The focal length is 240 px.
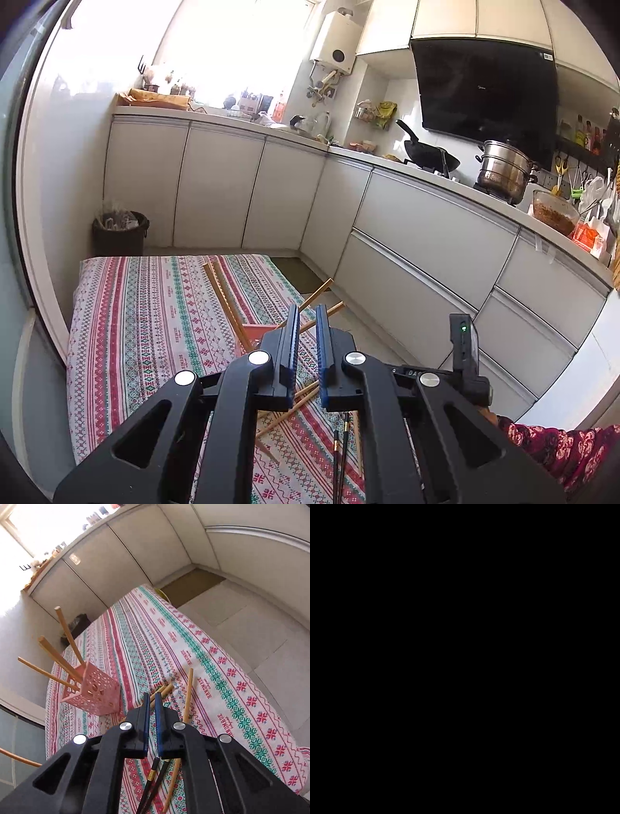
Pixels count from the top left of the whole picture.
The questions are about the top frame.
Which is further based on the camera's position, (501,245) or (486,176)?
(486,176)

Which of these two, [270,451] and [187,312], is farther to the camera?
[187,312]

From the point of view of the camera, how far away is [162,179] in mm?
922

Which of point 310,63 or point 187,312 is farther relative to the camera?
point 310,63

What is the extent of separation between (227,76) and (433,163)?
150.1cm

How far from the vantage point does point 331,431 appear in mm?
312

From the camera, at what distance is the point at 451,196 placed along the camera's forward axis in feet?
2.462

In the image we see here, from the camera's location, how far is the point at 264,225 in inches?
53.24

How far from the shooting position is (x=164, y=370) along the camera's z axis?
0.316 meters

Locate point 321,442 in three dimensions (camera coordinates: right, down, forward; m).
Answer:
(0.018, 0.294, 0.286)

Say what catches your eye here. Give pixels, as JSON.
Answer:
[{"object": "pink perforated holder", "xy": [257, 333]}]

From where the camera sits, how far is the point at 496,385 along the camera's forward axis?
1.820 feet

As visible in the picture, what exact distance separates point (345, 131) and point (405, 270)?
1.171 meters

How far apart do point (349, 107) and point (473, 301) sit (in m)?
1.545

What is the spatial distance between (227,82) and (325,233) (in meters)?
1.318

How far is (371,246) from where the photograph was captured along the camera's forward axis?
42.61 inches

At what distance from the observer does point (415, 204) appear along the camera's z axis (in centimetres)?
89.0

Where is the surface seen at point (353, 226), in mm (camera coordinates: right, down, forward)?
(215, -135, 1174)
